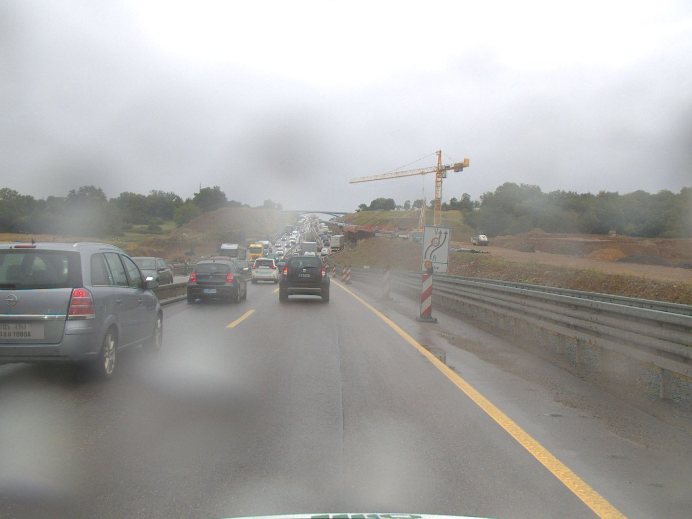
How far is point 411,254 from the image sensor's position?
18.2 meters

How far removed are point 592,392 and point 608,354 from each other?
13.5 ft

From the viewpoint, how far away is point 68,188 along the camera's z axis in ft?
23.9

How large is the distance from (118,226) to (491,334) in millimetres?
12287

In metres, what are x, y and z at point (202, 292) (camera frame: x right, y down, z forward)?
(-4.57, 0.99, 22.20)

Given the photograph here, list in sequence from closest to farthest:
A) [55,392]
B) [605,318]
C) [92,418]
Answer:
[92,418] < [55,392] < [605,318]

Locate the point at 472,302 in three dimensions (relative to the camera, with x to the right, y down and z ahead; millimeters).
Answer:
(3567, 1151, 19718)

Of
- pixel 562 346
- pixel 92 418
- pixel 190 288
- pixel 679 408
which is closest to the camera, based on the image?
pixel 92 418

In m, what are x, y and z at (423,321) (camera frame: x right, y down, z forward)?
(1.99, 1.50, 17.97)

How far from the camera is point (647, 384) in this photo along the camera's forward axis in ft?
29.7

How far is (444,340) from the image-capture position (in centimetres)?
1792

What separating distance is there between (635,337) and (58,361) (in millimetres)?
7027

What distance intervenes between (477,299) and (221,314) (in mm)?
7071

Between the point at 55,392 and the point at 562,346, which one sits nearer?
the point at 55,392

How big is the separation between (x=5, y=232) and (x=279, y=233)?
55.4 ft

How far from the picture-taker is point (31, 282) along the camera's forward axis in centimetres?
722

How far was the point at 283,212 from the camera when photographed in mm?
23940

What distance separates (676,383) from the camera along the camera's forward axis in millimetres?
8459

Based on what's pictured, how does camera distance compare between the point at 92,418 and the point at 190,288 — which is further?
the point at 190,288

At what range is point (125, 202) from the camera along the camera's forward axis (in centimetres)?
741

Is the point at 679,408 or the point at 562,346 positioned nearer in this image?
the point at 679,408

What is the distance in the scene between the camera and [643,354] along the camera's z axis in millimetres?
8928

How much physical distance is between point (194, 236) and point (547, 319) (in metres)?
12.7
